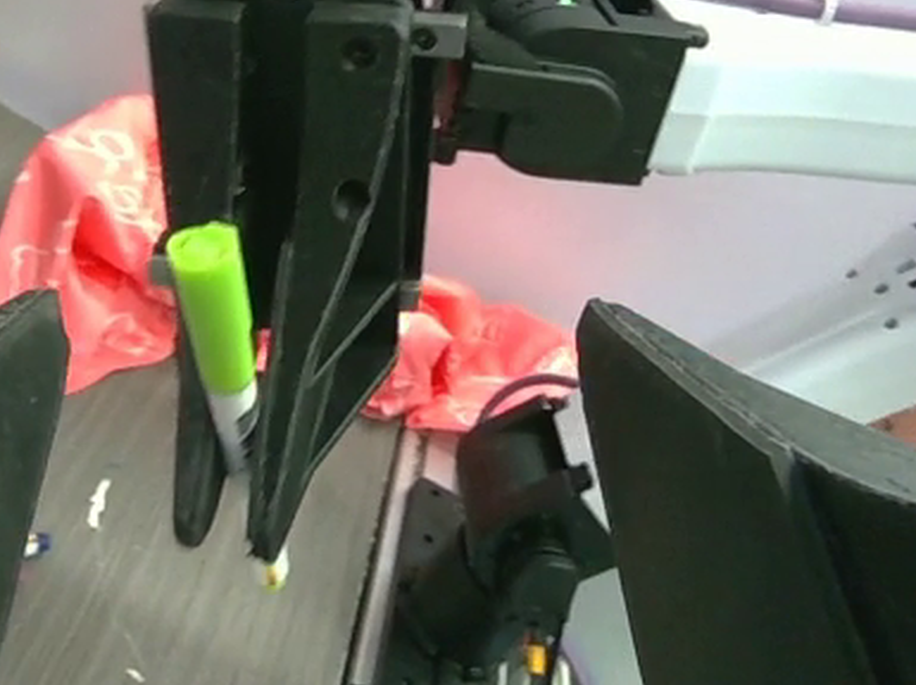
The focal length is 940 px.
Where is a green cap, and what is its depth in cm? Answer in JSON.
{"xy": [203, 253], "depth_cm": 16.4}
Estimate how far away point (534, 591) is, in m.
0.43
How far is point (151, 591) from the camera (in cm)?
45.9
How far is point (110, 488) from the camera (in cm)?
49.3
